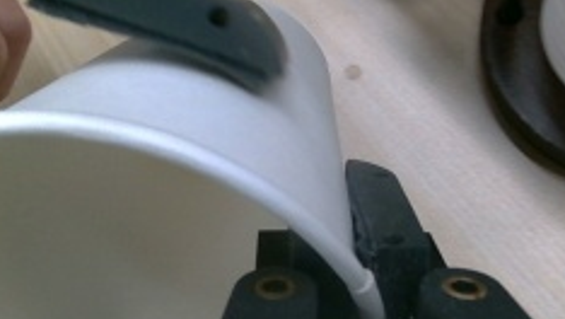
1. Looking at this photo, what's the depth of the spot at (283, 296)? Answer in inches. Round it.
Approx. 3 inches
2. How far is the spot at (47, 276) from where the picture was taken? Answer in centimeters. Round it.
Approx. 11 centimeters
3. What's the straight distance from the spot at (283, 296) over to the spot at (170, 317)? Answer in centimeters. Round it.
Approx. 7 centimeters
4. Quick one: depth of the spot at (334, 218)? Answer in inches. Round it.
Approx. 3 inches
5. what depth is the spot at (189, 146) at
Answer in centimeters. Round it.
Approx. 6 centimeters
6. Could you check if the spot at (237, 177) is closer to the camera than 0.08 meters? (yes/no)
Yes
